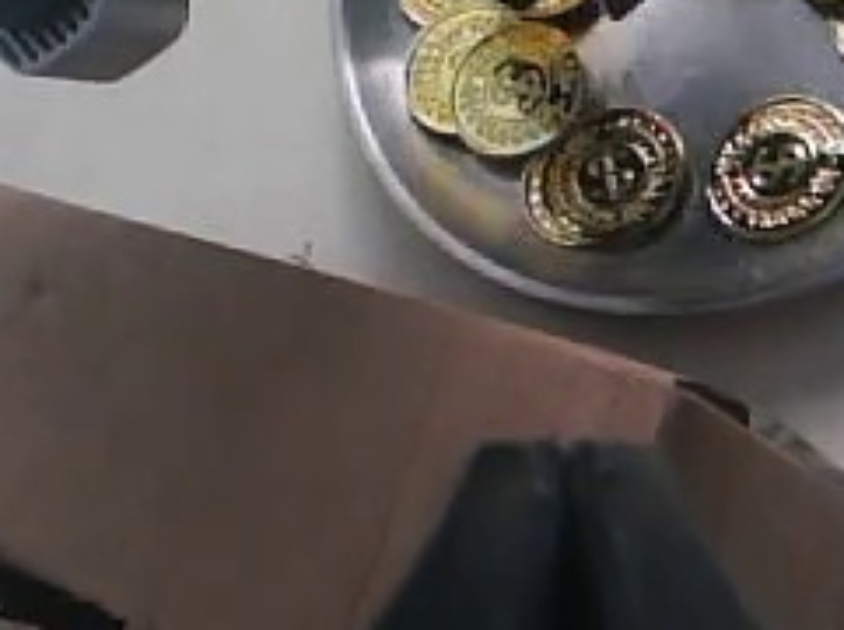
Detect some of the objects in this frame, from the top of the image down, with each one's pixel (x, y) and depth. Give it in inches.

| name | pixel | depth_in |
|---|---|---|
| gold coin | [439, 50] | 16.6 |
| gold coin | [523, 85] | 16.0 |
| gold coin | [618, 176] | 15.2 |

